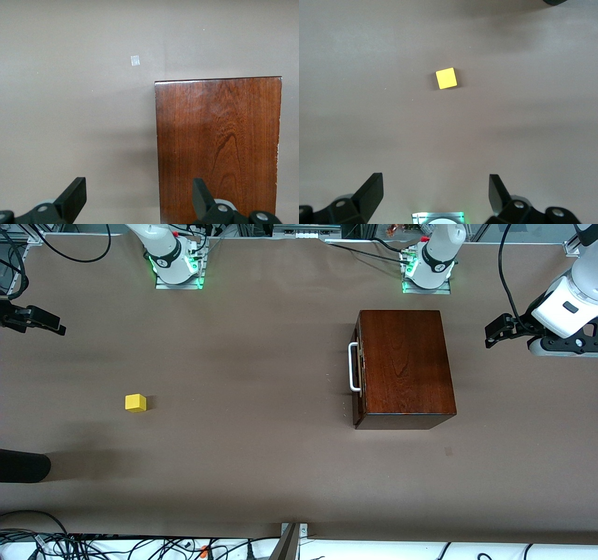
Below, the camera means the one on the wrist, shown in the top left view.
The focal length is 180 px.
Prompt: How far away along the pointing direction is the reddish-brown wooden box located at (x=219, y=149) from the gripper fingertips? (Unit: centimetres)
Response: 21.4 centimetres

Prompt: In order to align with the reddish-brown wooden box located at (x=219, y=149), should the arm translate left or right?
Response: right

